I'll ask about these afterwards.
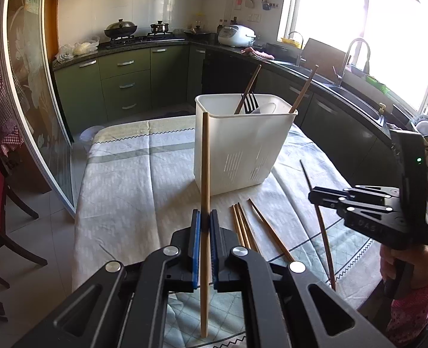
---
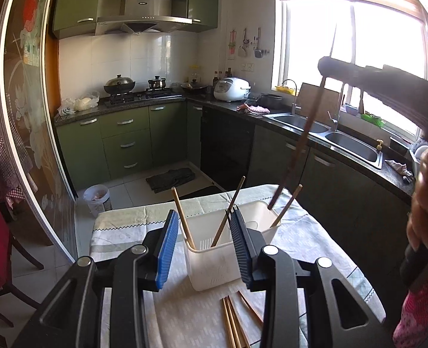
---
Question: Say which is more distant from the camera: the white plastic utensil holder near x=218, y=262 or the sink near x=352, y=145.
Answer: the sink

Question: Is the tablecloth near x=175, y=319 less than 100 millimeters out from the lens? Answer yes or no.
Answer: no

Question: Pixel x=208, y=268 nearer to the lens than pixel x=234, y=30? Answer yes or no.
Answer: yes

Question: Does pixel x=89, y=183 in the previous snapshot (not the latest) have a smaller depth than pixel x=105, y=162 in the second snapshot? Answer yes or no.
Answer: yes

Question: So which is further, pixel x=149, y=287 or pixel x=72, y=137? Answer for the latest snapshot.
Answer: pixel x=72, y=137

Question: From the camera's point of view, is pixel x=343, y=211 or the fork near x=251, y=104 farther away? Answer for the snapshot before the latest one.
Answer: the fork near x=251, y=104

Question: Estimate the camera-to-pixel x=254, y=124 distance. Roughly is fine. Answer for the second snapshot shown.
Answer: 1125 millimeters

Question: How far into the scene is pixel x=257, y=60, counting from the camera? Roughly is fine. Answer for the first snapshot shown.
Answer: 970 millimeters

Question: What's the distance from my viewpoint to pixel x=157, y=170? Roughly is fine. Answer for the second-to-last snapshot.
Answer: 339 millimeters

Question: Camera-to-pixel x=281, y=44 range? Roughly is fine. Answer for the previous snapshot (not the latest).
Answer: 1265 millimeters

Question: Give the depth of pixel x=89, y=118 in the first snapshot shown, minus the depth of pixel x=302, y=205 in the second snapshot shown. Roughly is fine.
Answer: 363 millimeters

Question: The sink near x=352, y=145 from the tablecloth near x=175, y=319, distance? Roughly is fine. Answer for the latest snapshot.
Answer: 1271 millimeters

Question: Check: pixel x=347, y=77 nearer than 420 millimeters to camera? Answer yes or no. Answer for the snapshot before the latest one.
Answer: no

